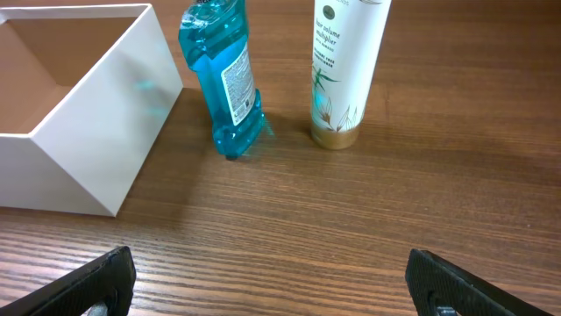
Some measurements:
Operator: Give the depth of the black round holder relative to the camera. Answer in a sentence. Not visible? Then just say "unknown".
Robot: unknown
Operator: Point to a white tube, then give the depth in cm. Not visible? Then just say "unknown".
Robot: (344, 66), 20.8 cm
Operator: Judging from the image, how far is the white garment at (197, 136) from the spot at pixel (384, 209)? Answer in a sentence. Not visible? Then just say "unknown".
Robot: unknown
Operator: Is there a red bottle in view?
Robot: No
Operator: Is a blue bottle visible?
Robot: Yes
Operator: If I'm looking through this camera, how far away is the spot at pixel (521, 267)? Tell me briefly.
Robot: About 20.0 cm.
